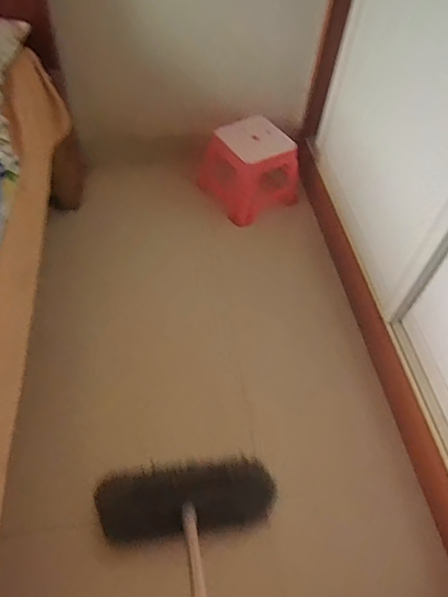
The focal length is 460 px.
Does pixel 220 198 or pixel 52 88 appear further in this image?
pixel 220 198

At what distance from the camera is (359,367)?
1601 millimetres

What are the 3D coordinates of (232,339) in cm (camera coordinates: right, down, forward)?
(3.5, 16.5, 182.2)

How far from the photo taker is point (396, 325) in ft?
4.357

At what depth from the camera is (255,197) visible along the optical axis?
5.725 ft

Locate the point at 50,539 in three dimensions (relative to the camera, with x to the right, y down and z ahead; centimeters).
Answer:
(-38.8, 53.8, 102.1)

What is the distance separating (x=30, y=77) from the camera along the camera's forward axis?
1308mm

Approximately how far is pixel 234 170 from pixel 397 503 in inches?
49.13

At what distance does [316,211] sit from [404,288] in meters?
0.688

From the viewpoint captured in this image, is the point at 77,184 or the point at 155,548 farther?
the point at 77,184

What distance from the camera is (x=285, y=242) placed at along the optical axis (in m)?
1.777

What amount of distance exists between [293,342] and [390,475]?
549mm

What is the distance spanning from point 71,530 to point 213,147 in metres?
1.391

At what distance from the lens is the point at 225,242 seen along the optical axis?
1.872m

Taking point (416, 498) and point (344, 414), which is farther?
point (344, 414)

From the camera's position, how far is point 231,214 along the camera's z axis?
1.840 m

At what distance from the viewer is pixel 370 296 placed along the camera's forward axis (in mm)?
1445

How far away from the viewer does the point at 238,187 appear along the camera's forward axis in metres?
1.750

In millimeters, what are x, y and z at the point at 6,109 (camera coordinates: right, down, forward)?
(-555, -481, 1162)

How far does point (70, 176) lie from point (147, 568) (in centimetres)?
125.1

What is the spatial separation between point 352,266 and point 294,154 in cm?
49.0

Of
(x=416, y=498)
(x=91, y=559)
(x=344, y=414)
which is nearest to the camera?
(x=91, y=559)

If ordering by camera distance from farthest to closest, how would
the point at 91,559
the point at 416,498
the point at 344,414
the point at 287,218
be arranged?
1. the point at 287,218
2. the point at 344,414
3. the point at 416,498
4. the point at 91,559
